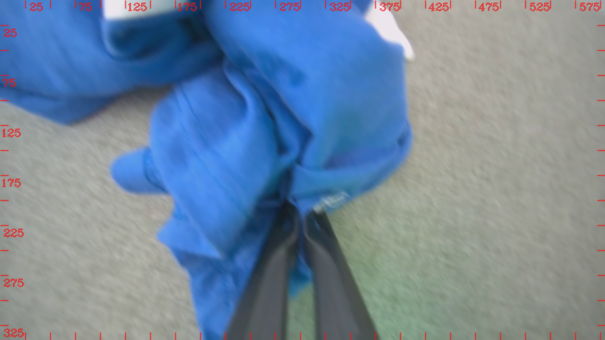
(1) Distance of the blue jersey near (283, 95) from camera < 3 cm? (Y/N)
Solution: N
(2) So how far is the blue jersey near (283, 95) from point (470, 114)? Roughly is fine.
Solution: 11 cm
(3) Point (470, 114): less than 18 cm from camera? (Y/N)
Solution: Y
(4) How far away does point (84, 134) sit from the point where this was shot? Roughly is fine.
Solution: 11 cm
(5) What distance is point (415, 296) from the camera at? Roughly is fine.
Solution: 11 cm
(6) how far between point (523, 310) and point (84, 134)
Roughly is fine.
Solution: 23 cm
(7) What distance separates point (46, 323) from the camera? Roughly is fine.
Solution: 10 cm
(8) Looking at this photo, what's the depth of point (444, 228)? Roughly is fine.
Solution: 11 cm
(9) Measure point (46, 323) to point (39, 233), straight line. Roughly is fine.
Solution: 4 cm
